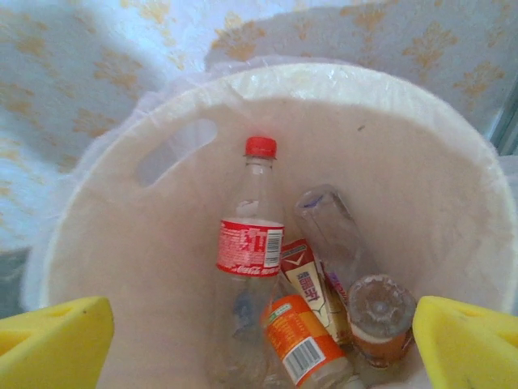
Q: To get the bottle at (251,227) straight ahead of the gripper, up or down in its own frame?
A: down
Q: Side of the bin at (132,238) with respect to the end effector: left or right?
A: left
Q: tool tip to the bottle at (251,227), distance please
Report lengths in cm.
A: 18.6 cm
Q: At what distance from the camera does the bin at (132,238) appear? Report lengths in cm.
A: 25.5 cm
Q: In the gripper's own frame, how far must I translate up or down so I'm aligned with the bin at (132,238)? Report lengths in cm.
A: down 7.3 cm
